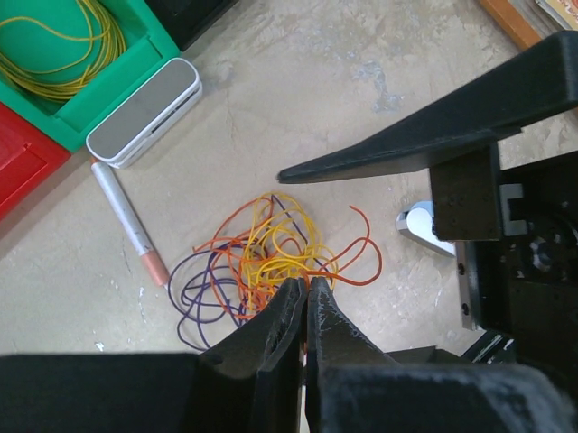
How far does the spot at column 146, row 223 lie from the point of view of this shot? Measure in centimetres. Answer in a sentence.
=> The distance from the camera to the spot at column 146, row 223 is 35.1 cm.
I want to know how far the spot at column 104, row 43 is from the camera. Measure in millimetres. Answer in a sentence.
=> The spot at column 104, row 43 sits 346 mm from the camera.
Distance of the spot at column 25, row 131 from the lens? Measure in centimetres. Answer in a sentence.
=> From the lens, the spot at column 25, row 131 is about 29.3 cm away.
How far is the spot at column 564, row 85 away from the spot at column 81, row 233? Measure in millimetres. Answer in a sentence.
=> The 3D distance between the spot at column 564, row 85 and the spot at column 81, row 233 comes to 354 mm.
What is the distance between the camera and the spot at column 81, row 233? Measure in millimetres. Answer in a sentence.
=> The spot at column 81, row 233 appears at a camera distance of 346 mm.
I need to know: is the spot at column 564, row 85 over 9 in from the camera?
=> Nope
